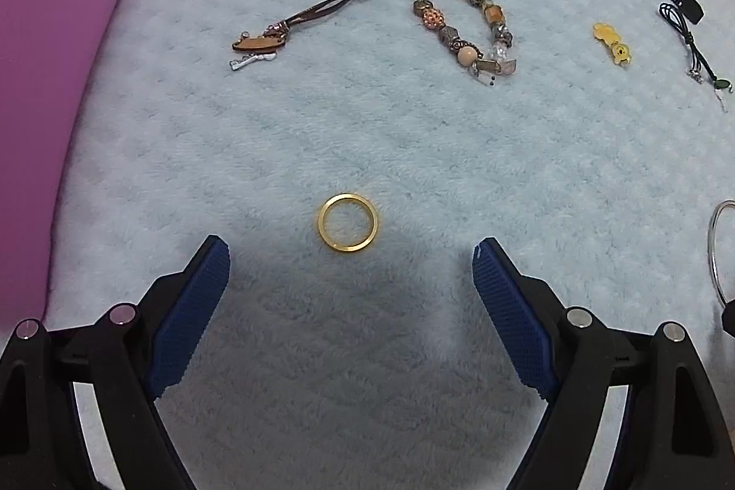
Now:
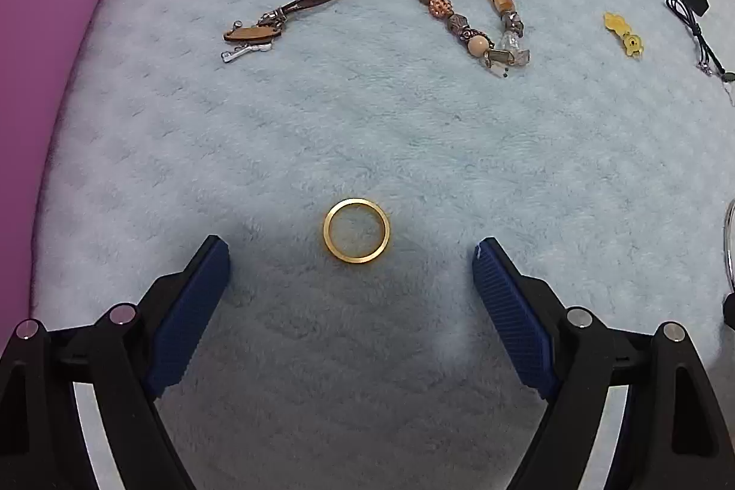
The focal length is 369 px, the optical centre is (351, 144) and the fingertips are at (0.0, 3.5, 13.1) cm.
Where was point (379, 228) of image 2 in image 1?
[369, 221]
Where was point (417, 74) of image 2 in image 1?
[409, 83]
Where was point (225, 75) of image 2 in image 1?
[233, 82]
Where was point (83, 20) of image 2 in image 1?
[99, 27]
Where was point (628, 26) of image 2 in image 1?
[617, 35]
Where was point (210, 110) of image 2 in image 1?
[219, 114]
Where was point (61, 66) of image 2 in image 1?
[79, 70]
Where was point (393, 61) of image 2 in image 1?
[387, 70]
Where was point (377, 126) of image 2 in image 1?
[370, 130]
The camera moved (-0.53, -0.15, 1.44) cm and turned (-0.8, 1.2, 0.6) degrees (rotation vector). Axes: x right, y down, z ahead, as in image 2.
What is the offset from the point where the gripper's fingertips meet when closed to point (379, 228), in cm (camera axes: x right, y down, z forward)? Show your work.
In image 1: (369, 221)
Lens distortion: small
Corrected for the turn = (369, 221) rotated by (0.8, -1.2, -0.6) degrees = (362, 215)
Shift in x = 362 - 379 = -17 px
Pixels from centre = 362 - 351 = 11 px
Depth = (focal length · move right - pixels from centre · move ahead) / shift = (369 · (-0.53) - 11 · 1.44) / (-17) = (-195.57 - 15.84) / (-17) = -211.41 / (-17) = 12.4 cm
Right of the camera = (x - centre x) · depth / focal length = (379 - 351) · 12.4 / 369 = 0.9 cm
Down from the camera = (y - centre y) · depth / focal length = (228 - 144) · 12.4 / 369 = 2.8 cm
From the fingertips = (right, down, depth) - fingertips = (0.9, 2.8, 12.4) - (0.0, 3.5, 13.1) = (0.9, -0.7, -0.7) cm
Is that point where the fingertips would close? yes
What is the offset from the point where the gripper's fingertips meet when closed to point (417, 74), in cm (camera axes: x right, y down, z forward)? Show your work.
In image 1: (409, 83)
Lens distortion: too large to triangulate
Depth by eye ≈ 15.1 cm
Right of the camera = (x - centre x) · depth / focal length = (417 - 351) · 15.1 / 369 = 2.7 cm
Down from the camera = (y - centre y) · depth / focal length = (74 - 144) · 15.1 / 369 = -2.9 cm
From the fingertips = (right, down, depth) - fingertips = (2.7, -2.9, 15.1) - (0.0, 3.5, 13.1) = (2.7, -6.4, 2.0) cm
Is that point where the fingertips would close? no
